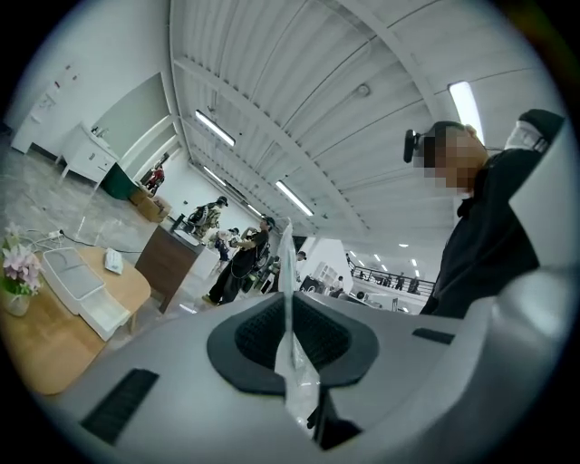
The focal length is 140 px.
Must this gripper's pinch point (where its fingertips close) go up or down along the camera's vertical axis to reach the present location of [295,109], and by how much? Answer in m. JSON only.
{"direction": "up", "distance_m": 1.731}

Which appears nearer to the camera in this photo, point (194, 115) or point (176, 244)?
point (176, 244)

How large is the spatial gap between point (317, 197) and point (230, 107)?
273.3 cm

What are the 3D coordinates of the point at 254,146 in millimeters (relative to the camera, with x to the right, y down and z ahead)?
(-789, -1834, 2849)

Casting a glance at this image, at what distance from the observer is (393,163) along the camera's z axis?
1511mm

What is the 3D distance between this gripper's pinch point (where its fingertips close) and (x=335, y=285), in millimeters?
5927

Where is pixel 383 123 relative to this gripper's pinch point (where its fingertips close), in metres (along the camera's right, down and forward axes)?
(1.102, -1.243, 1.064)

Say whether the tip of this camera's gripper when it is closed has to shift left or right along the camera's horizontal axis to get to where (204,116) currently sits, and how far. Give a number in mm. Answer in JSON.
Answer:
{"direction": "left", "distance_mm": 1783}

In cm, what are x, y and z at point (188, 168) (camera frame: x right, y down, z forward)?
(-400.4, -232.1, 455.2)

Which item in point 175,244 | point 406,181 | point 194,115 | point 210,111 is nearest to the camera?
point 175,244

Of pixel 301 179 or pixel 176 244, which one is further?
pixel 301 179

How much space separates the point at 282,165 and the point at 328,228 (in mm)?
2453

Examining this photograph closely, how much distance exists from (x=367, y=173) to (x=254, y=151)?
2549 millimetres

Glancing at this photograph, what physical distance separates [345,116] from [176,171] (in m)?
5.90

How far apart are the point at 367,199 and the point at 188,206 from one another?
5.89 meters

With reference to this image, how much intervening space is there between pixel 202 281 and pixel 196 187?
4123 millimetres

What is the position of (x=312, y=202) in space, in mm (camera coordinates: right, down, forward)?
(633, -617, 3571)

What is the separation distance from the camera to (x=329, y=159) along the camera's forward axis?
210.9 centimetres

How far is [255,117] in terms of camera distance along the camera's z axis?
186.2 cm

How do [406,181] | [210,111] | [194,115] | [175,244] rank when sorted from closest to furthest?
[175,244] → [406,181] → [210,111] → [194,115]

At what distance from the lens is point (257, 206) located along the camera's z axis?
5.36m

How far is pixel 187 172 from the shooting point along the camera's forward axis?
14.867 feet

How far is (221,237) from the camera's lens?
3.66m

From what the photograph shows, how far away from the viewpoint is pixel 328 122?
5.141 feet

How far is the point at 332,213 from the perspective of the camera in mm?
3459

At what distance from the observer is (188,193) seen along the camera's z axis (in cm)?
462.6
